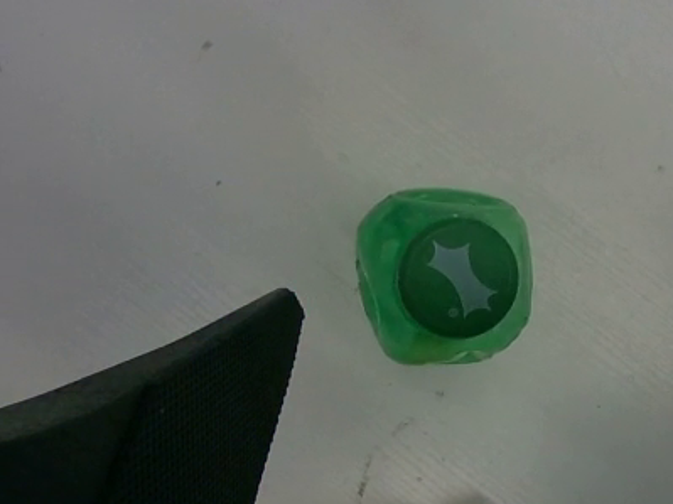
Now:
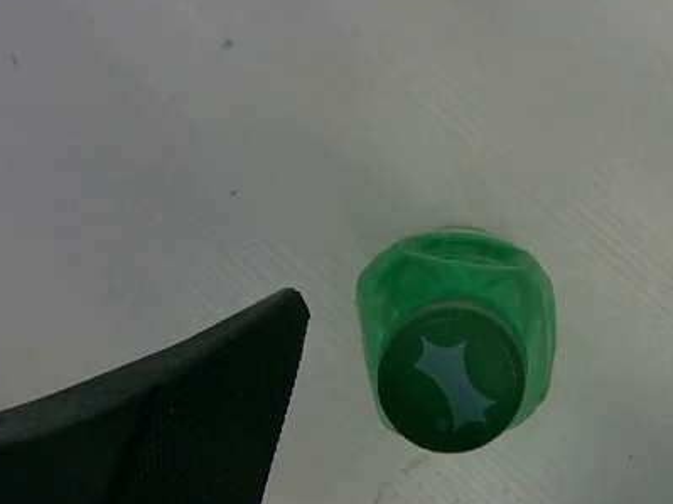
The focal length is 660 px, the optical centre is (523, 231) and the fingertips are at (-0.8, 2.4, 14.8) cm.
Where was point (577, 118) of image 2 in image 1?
[531, 103]
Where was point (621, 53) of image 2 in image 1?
[567, 45]
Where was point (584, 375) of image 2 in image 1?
[554, 334]
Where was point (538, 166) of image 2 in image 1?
[498, 146]
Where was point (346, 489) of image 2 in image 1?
[338, 456]
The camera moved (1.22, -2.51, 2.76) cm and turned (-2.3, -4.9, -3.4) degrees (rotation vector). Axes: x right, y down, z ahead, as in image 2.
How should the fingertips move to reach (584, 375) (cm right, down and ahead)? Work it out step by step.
Same point in image 1: (554, 334)
Lens distortion: small
With the camera's turn undone = (554, 334) rotated by (2.3, 4.9, 3.4) degrees = (605, 311)
Parallax in y = 311 − 375 = -64 px
Pixels from centre = 311 − 231 = 80 px
Depth = (focal length × move down − pixels from centre × move ahead) / parallax = (660 × (-2.51) − 80 × 2.76) / (-64) = (-1656.6 − 220.8) / (-64) = -1877.4 / (-64) = 29.3 cm
Right of the camera = (x − centre x) × depth / focal length = (584 − 523) × 29.3 / 660 = 2.7 cm
Down from the camera = (y − centre y) × depth / focal length = (375 − 231) × 29.3 / 660 = 6.4 cm
From the fingertips = (right, down, depth) − fingertips = (2.7, 6.4, 29.3) − (-0.8, 2.4, 14.8) = (3.5, 4.0, 14.5) cm
Is that point where the fingertips would close? no
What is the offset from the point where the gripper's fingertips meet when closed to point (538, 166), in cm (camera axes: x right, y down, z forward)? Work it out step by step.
Same point in image 1: (498, 146)
Lens distortion: small
With the camera's turn undone = (498, 146) rotated by (2.3, 4.9, 3.4) degrees = (560, 119)
Parallax in y = 119 − 166 = -47 px
Pixels from centre = 119 − 231 = -112 px
Depth = (focal length × move down − pixels from centre × move ahead) / parallax = (660 × (-2.51) − (-112) × 2.76) / (-47) = (-1656.6 − (-309.12)) / (-47) = -1347.48 / (-47) = 28.7 cm
Right of the camera = (x − centre x) × depth / focal length = (538 − 523) × 28.7 / 660 = 0.7 cm
Down from the camera = (y − centre y) × depth / focal length = (166 − 231) × 28.7 / 660 = -2.8 cm
From the fingertips = (right, down, depth) − fingertips = (0.7, -2.8, 28.7) − (-0.8, 2.4, 14.8) = (1.5, -5.2, 13.9) cm
Is that point where the fingertips would close? no
